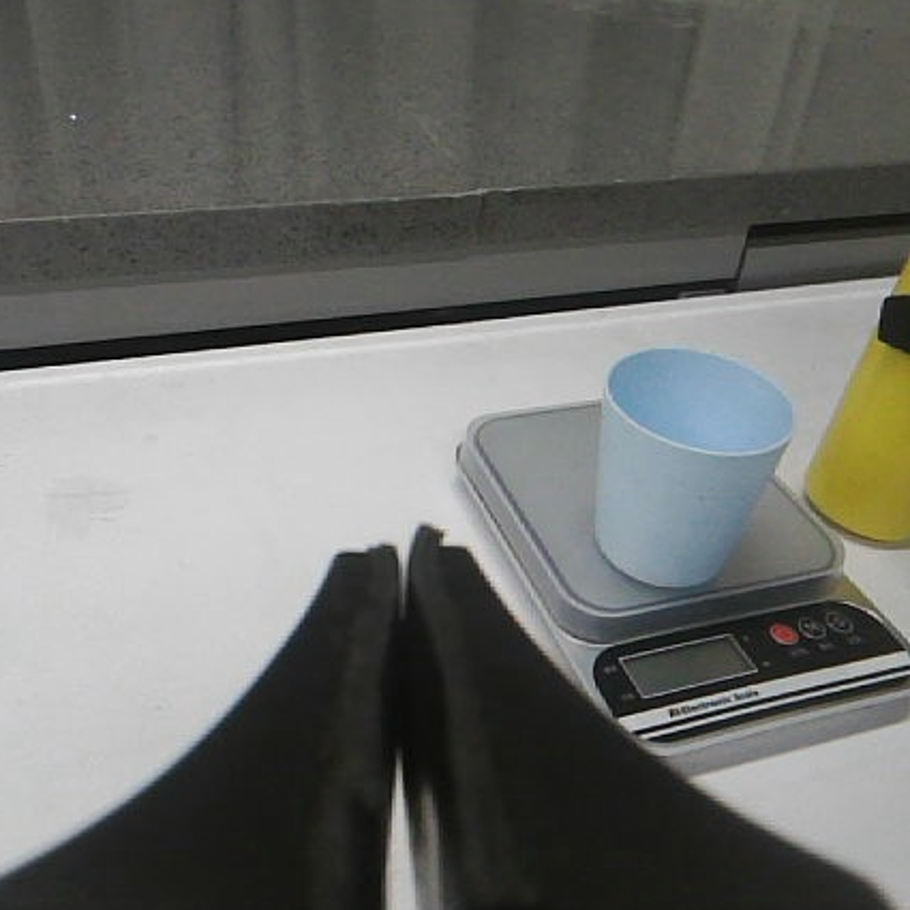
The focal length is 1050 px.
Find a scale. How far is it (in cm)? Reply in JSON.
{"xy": [767, 658], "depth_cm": 44.4}
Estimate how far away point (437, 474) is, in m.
0.568
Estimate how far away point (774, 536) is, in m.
0.488
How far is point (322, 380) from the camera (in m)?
0.637
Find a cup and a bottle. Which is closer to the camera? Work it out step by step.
Cup: at (671, 495), depth ≈ 41.4 cm
Bottle: at (908, 420), depth ≈ 49.8 cm
Comparison: 41.4 < 49.8
Closer: cup
